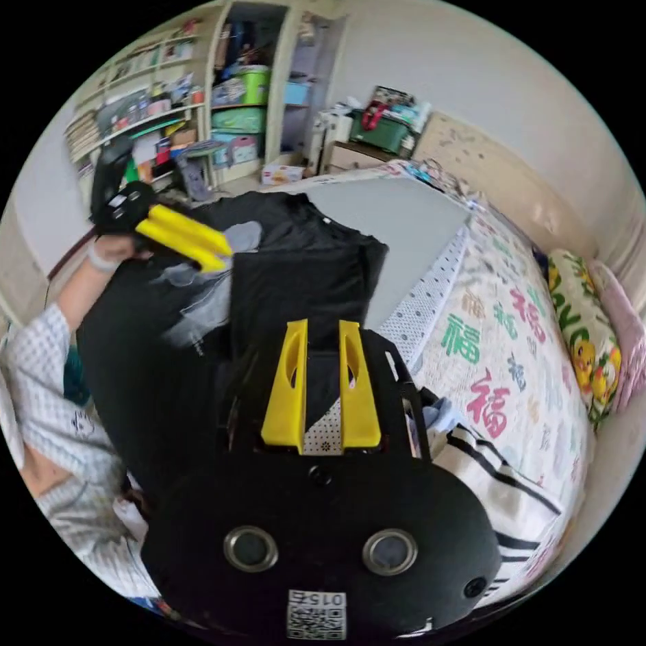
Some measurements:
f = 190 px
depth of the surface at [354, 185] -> 677 mm
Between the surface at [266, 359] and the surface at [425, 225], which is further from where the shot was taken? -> the surface at [425, 225]
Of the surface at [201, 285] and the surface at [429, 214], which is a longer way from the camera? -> the surface at [429, 214]
